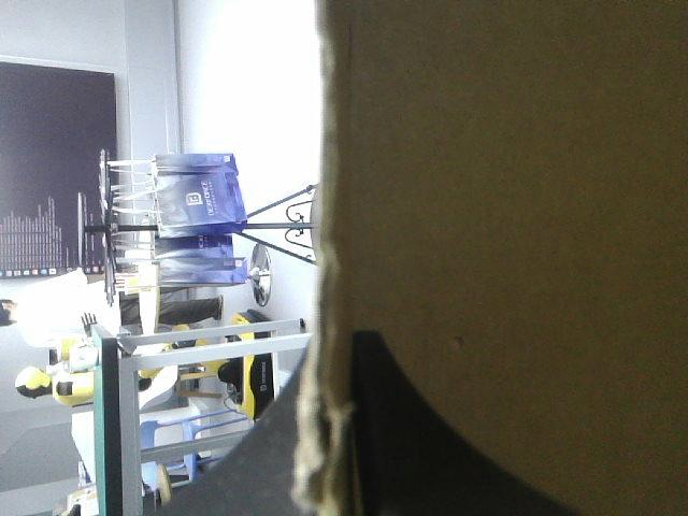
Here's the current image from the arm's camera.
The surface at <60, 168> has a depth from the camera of 198.7 in.
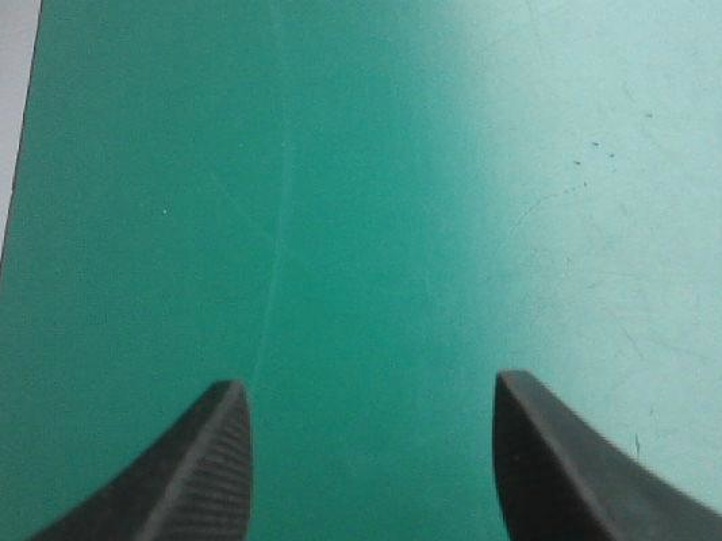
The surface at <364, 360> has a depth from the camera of 13.1 in.
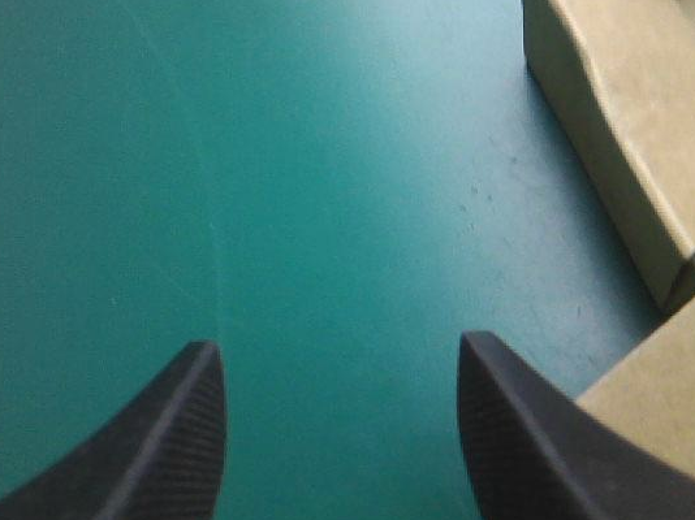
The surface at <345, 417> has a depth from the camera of 14.4 in.
